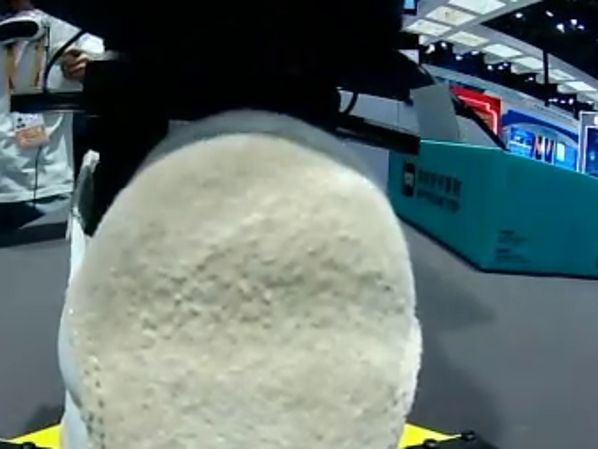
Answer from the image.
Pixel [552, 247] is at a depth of forty-one centimetres.
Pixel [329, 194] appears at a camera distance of six centimetres.
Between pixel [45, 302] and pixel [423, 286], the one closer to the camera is pixel [45, 302].
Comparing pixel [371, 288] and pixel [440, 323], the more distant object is pixel [440, 323].
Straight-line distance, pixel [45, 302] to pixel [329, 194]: twenty-seven centimetres.
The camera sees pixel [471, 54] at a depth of six hundred five centimetres.
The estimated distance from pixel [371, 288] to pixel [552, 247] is forty-seven centimetres.
